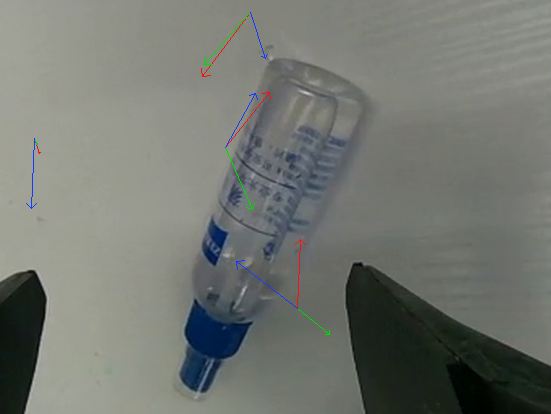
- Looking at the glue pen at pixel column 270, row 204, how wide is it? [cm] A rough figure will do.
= 3
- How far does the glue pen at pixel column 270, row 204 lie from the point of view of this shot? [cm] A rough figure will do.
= 20
